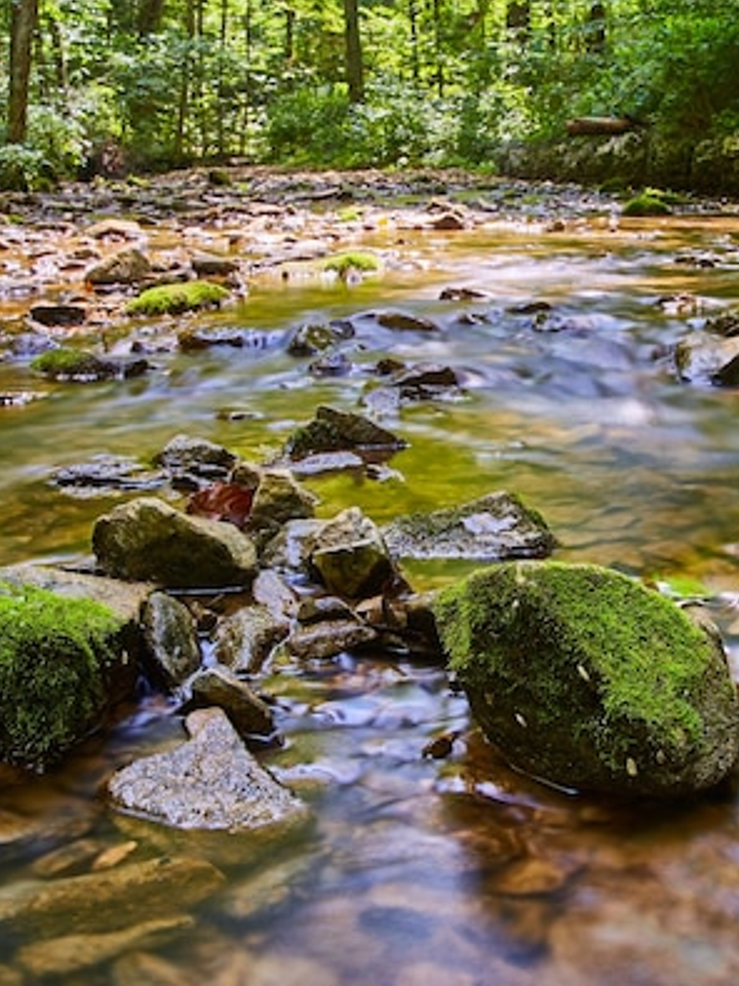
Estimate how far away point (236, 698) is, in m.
2.459
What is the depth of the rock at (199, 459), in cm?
445.7
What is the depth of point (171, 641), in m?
2.664
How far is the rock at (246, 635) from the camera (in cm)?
281.8
